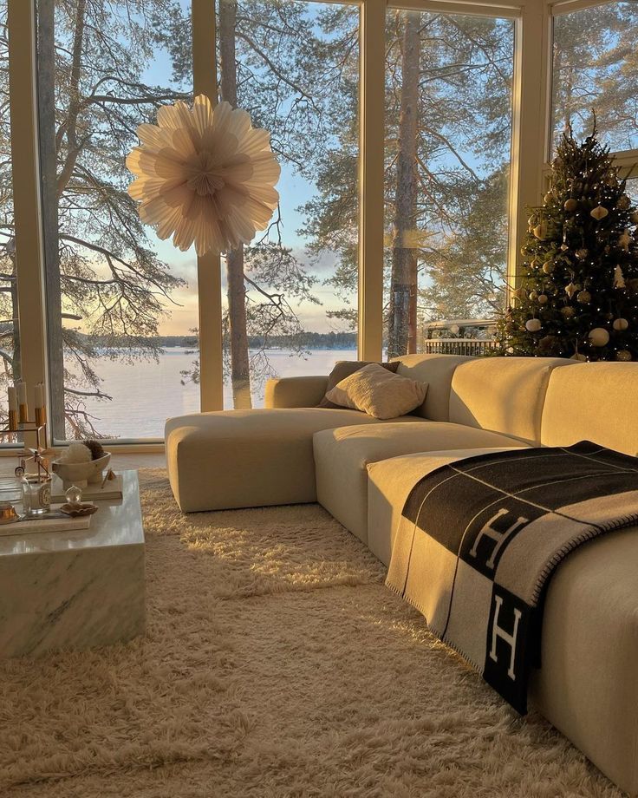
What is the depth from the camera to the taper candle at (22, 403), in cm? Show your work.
Opposite edges: (20, 382), (24, 424)
Physical span parallel to the image plane: about 14.1 cm
Span in the image = sqrt((24 - 20)^2 + (424 - 382)^2) = 42 px
Focal length: about 640 px
Distance from the camera = focal length * physical span / span in the image = 640 * 14.1 / 42 = 214.9 cm
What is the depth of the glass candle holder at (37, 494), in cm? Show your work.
Opposite edges: (36, 474), (36, 513)
Physical span parallel to the image plane: about 12.0 cm
Span in the image = 513 - 474 = 39 px
Distance from the camera = focal length * physical span / span in the image = 640 * 12.0 / 39 = 196.9 cm
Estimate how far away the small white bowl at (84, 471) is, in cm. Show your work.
Opposite edges: (52, 470), (109, 462)
Physical span parallel to the image plane: about 20.6 cm
Span in the image = sqrt((109 - 52)^2 + (470 - 462)^2) = 58 px
Distance from the camera = focal length * physical span / span in the image = 640 * 20.6 / 58 = 227.3 cm
